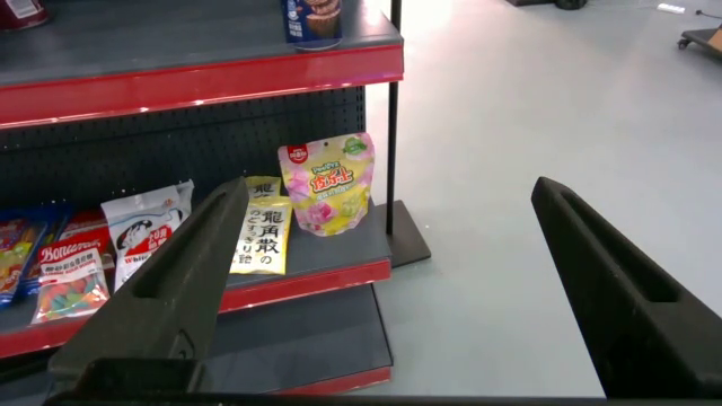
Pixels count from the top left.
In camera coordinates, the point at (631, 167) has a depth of 5.9 feet.
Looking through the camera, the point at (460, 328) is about 4.0 feet away.
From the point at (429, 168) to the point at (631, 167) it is 3.2 feet.
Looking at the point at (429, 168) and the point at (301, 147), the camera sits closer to the point at (301, 147).
